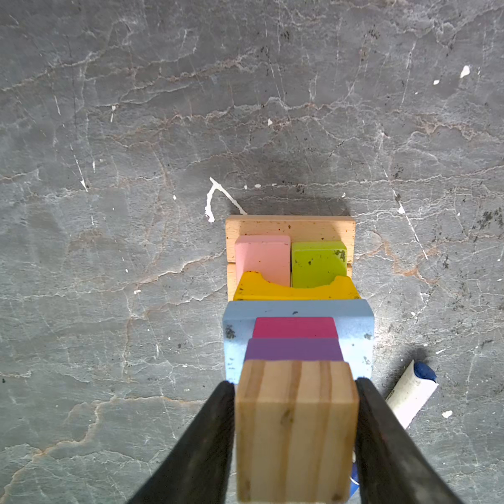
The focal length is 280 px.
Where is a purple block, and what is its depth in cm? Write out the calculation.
Position in the image: (265, 349)
Endpoints: (246, 349), (340, 349)
Span in the image = 340 - 246 = 94 px
True span ~ 2.8 cm
Distance = focal length * true span / span in the image = 280 * 2.8 / 94 = 8.3 cm
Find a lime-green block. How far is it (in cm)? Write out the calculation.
Position in the image: (318, 258)
Endpoints: (291, 264), (346, 264)
Span in the image = 346 - 291 = 55 px
True span ~ 2.9 cm
Distance = focal length * true span / span in the image = 280 * 2.9 / 55 = 14.8 cm
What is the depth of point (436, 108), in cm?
16.2
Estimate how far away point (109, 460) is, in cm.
21.9
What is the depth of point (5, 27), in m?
0.15
